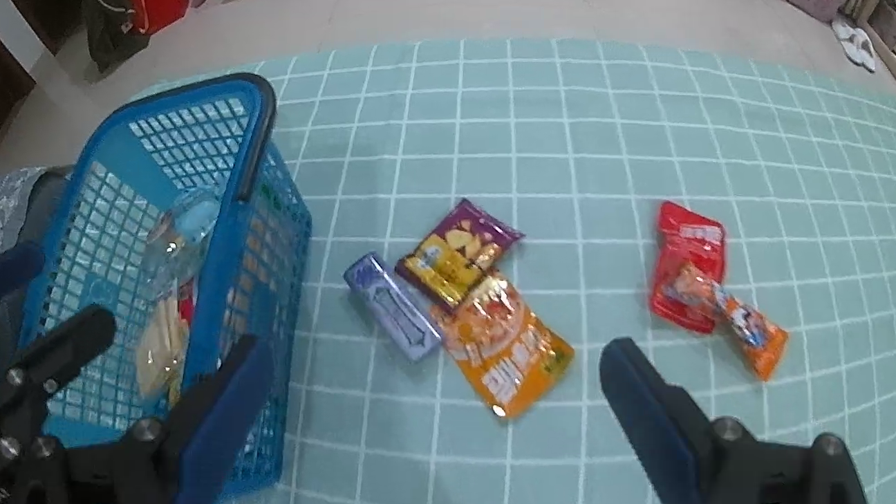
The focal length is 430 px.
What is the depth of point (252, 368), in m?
0.089
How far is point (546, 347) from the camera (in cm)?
24.0
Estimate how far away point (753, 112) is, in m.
0.303
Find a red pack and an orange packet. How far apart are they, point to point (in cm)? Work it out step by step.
Red pack: pixel (688, 236), depth: about 25.5 cm
Orange packet: pixel (511, 358), depth: about 24.0 cm
Offset across the image: about 14.7 cm
Depth offset = 25.5 - 24.0 = 1.5 cm
Total distance = sqrt(offset across the image^2 + depth offset^2) = sqrt(14.7^2 + 1.5^2) = 14.8 cm
